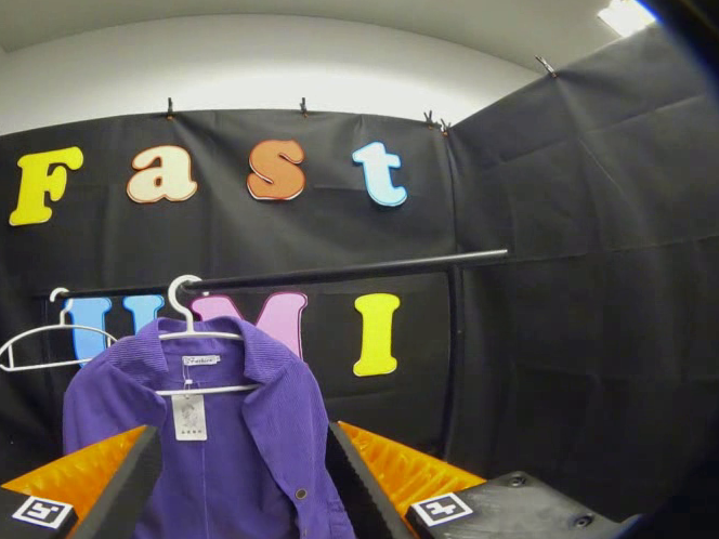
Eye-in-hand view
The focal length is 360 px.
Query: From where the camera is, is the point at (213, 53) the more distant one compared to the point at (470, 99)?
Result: No
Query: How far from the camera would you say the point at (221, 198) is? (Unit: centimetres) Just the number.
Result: 96
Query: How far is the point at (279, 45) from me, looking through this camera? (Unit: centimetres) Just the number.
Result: 142
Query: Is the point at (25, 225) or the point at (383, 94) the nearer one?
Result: point at (25, 225)
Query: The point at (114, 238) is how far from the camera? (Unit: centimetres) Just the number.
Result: 81
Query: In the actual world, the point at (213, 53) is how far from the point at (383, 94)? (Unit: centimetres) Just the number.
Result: 87
